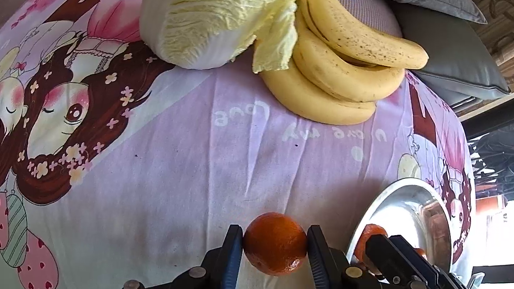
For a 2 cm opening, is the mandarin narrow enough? No.
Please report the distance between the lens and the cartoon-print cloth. 17.5 cm.
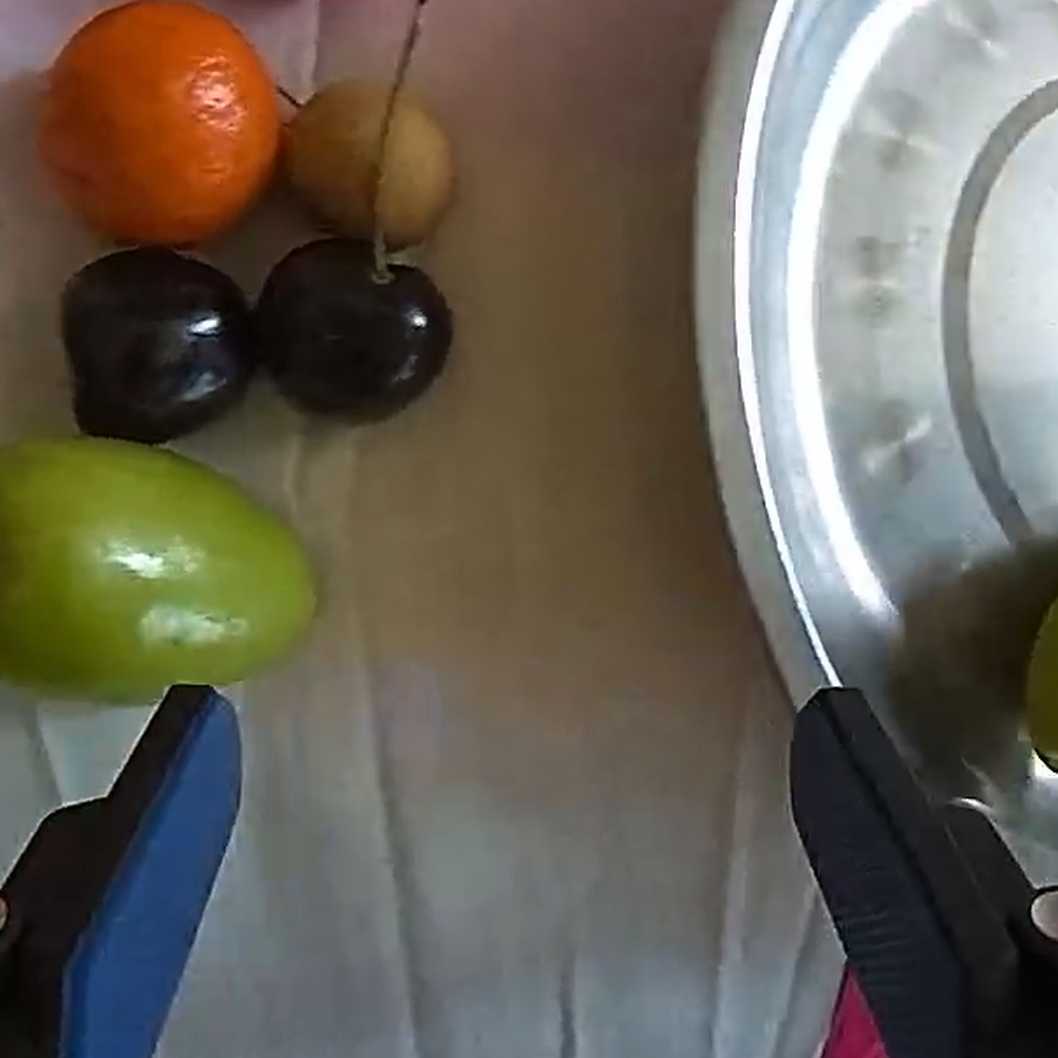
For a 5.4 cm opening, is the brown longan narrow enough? Yes.
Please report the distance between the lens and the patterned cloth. 13.8 cm.
